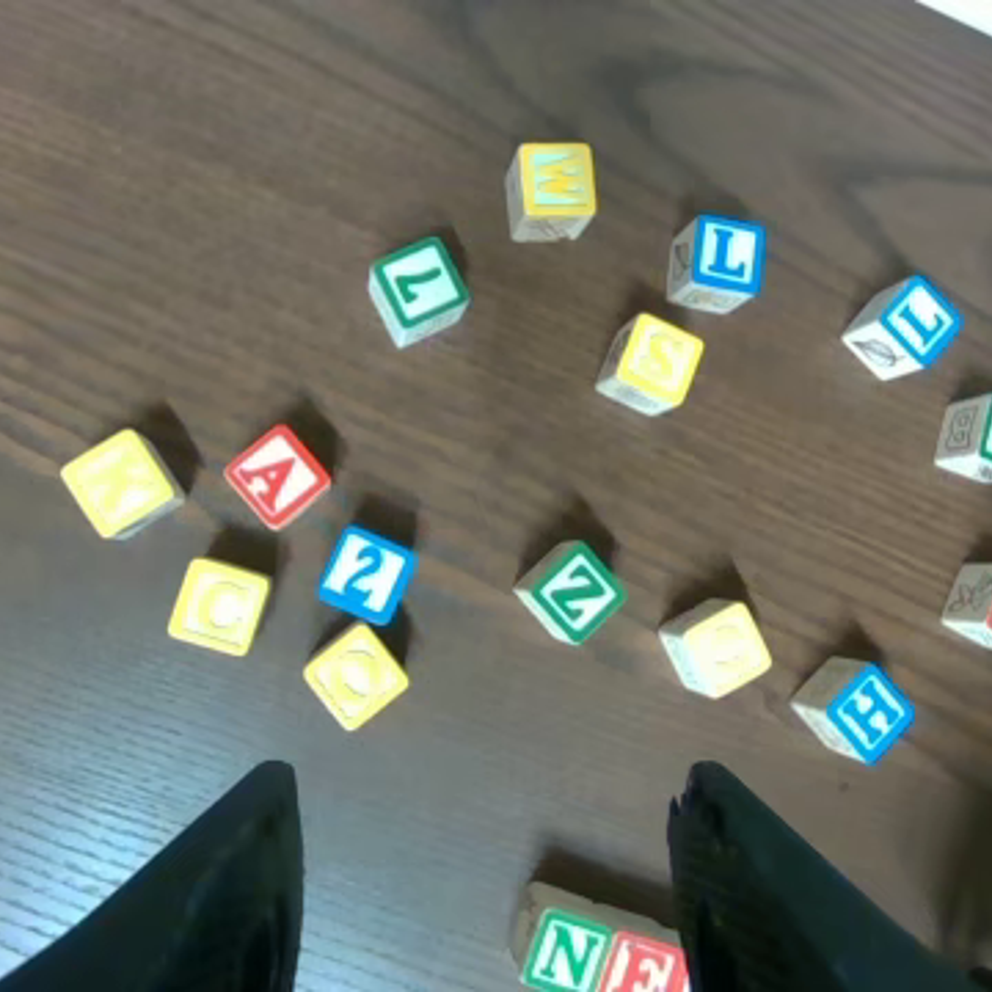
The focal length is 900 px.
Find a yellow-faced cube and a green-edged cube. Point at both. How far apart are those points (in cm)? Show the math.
Yellow-faced cube: at (122, 483), depth ~ 32.6 cm
Green-edged cube: at (414, 279), depth ~ 35.0 cm
Offset in the image plane ~ 13.2 cm
Depth offset = 35.0 - 32.6 = 2.4 cm
Distance = sqrt(offset in the image plane**2 + depth offset**2) = sqrt(13.2**2 + 2.4**2) = 13.4 cm
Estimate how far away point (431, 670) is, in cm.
37.0
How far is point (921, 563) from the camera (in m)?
0.409
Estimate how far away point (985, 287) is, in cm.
42.5
